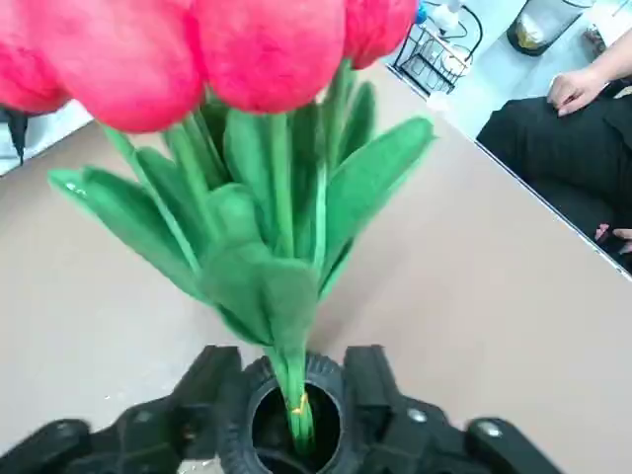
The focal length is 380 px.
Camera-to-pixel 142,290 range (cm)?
42.7 cm
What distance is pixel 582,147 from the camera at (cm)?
116.6 cm
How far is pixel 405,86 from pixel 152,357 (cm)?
51.9 cm
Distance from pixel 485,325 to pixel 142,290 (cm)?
41.6 cm
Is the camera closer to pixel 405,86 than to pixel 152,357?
No
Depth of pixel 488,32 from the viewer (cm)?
180.2 cm
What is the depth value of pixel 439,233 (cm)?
51.7 cm
